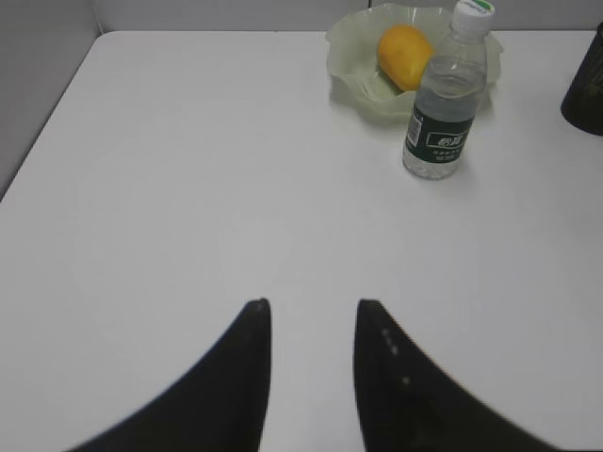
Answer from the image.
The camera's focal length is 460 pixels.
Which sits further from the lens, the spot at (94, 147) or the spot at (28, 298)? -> the spot at (94, 147)
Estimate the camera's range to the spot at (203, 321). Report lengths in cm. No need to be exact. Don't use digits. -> thirty-seven centimetres
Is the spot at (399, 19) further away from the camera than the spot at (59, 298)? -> yes
